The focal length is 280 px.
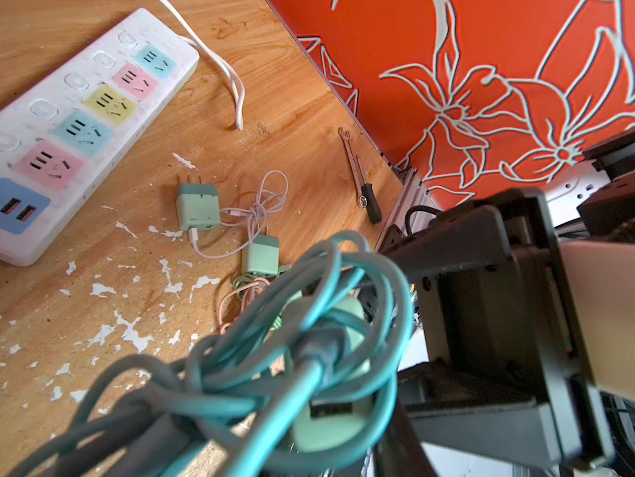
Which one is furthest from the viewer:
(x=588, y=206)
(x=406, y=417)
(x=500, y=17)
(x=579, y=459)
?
(x=500, y=17)

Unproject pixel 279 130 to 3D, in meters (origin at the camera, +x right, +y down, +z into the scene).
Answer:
(-0.063, -0.170, 0.470)

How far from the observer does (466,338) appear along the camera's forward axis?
0.447 ft

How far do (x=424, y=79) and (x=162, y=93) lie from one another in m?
0.508

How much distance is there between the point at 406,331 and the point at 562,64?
0.646m

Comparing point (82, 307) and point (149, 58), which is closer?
point (82, 307)

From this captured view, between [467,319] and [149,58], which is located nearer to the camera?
[467,319]

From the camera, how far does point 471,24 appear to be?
0.490m

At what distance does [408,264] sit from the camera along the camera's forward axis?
0.106 metres

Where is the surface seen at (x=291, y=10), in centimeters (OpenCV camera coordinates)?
(-5.9, -48.4, 62.4)

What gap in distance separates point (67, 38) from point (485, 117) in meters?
0.684

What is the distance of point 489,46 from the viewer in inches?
19.57

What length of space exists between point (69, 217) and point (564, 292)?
355mm

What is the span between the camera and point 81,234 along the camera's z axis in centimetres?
27.6

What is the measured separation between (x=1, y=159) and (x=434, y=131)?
0.685 metres

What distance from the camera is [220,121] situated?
405mm

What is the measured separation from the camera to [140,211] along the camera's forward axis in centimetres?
31.2

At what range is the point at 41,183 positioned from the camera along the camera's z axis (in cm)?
24.5

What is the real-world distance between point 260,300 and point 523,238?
10.8 centimetres

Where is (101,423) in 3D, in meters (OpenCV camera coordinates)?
(-0.056, 0.045, 0.079)

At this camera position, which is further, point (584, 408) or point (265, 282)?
point (265, 282)

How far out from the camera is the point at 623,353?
3.49 inches

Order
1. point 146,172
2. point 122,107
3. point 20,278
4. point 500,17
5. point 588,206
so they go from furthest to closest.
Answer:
point 500,17, point 146,172, point 122,107, point 20,278, point 588,206
